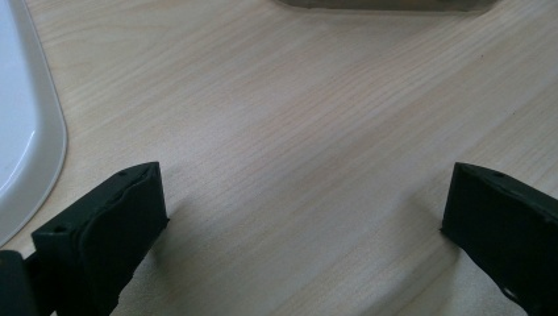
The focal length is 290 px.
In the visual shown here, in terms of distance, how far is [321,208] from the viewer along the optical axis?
0.337 ft

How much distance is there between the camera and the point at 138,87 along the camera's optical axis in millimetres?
126

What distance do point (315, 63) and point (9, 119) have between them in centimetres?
12.6

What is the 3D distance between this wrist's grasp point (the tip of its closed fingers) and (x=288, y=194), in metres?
0.012

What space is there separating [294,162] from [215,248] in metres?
0.042

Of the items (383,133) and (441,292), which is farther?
(383,133)

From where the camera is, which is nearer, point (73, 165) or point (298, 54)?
point (73, 165)

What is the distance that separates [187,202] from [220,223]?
0.59 inches

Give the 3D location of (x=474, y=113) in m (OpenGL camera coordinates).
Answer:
(0.082, 0.019, -0.119)

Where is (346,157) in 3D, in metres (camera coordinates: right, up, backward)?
(0.026, 0.000, -0.111)

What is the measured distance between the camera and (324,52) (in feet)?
0.440

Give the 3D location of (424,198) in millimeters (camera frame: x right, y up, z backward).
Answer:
(53, -15, -104)

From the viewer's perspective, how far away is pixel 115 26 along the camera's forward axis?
0.142m

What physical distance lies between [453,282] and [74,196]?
0.136 meters

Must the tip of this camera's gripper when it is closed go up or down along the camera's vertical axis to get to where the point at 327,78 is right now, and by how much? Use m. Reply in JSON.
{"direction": "up", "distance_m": 0.043}

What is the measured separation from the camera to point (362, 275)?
0.307 ft

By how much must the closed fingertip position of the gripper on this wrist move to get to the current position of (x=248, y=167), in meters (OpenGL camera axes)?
(-0.021, 0.004, 0.004)

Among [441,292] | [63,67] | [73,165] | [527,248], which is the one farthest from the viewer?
[63,67]

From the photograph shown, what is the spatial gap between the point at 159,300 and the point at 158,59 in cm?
10.2

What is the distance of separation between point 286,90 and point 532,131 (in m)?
0.102

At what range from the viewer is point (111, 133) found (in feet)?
0.382

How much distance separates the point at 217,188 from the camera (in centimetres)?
10.6

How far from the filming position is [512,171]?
108mm

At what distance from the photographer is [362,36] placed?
138 mm

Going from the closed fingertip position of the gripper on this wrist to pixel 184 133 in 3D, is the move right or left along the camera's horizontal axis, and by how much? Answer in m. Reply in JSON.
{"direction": "left", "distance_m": 0.048}

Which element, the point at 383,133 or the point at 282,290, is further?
the point at 383,133

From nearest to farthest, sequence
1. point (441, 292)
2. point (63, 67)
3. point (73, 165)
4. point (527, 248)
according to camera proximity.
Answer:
point (527, 248) → point (441, 292) → point (73, 165) → point (63, 67)
